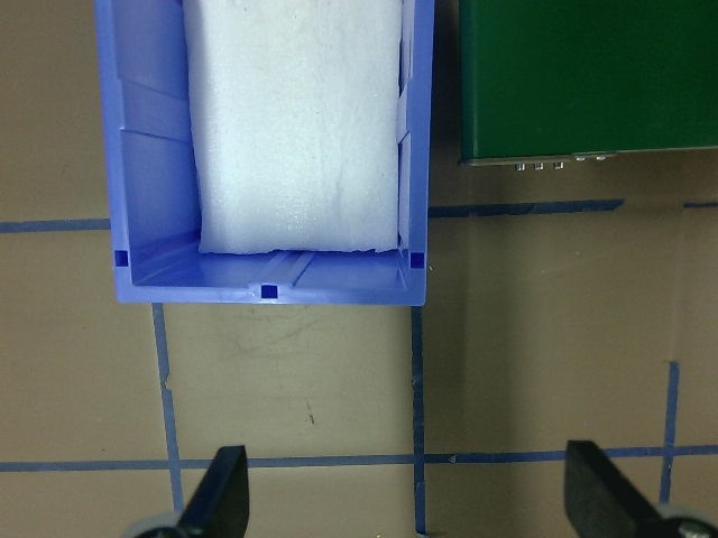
Question: Estimate how much forward motion is left before the fingertips draw level with the white foam at (295, 77).
Answer: 274 millimeters in the pointing direction.

Question: How far forward is the blue bin at (160, 268), measured from the fingertips along where the gripper points?
Answer: Still 217 millimeters.

Question: what in-plane offset gets the end effector aligned with the blue bin at (160, 268) in the wrist cam view
Answer: Translate 158 millimeters left and 35 millimeters up.

